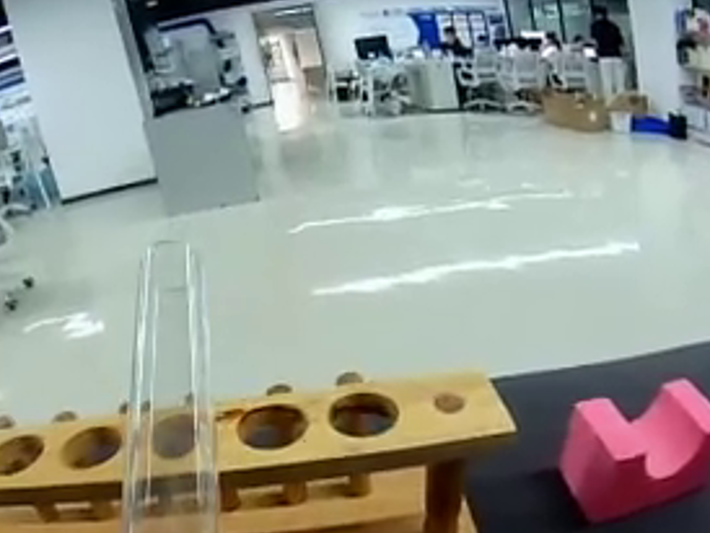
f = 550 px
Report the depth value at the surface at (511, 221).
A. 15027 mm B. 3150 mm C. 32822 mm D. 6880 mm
B
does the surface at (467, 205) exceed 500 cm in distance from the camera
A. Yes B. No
B
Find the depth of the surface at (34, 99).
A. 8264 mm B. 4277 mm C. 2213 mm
B
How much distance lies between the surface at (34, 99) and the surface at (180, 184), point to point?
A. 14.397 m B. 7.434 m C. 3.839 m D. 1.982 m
D
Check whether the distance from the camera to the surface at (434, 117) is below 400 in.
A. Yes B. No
A
